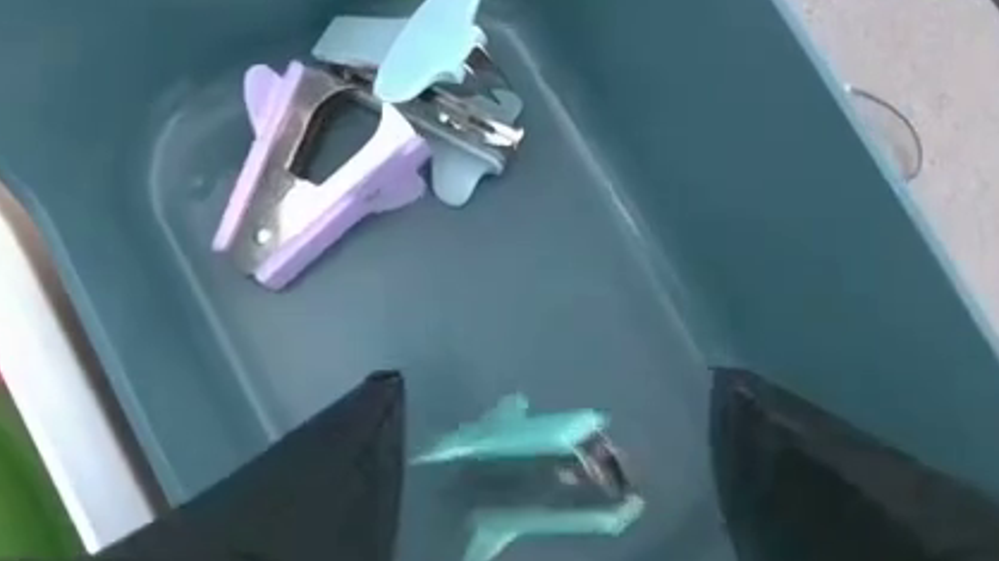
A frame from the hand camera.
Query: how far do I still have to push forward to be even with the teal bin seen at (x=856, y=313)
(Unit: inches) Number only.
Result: 2.3
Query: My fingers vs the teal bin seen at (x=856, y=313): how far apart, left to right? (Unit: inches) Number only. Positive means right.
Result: +2.7
